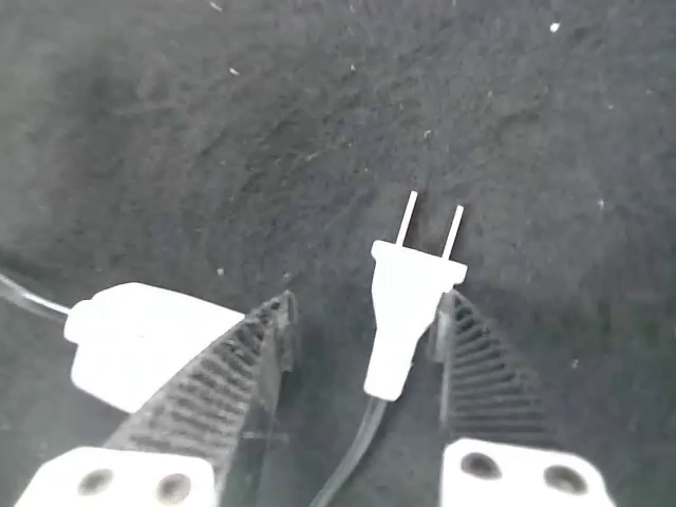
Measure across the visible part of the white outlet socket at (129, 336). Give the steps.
Real size ≈ 3.6 cm
Edges: (74, 385), (179, 293)
Apparent size = √((179 - 74)² + (385 - 293)²) = 140 px
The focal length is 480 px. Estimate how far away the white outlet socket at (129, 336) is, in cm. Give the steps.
Depth = focal length × real size / apparent size = 480 × 3.6 / 140 = 12.3 cm
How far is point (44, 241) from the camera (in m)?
0.143
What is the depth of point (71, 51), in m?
0.136
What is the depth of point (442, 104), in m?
0.125
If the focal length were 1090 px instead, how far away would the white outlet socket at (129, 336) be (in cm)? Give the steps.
Depth = focal length × real size / apparent size = 1090 × 3.6 / 140 = 28.0 cm
